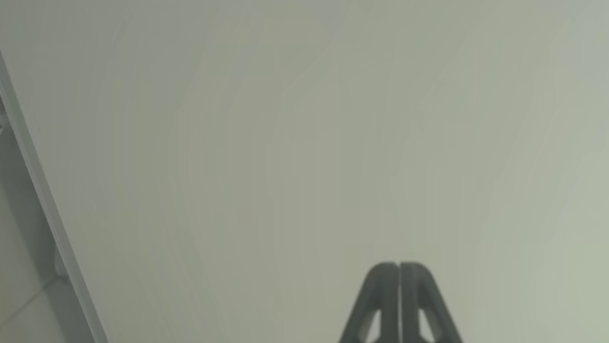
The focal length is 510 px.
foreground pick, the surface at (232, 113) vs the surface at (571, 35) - the surface at (571, 35)
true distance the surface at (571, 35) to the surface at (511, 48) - 8 centimetres
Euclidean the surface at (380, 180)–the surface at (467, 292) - 23 centimetres
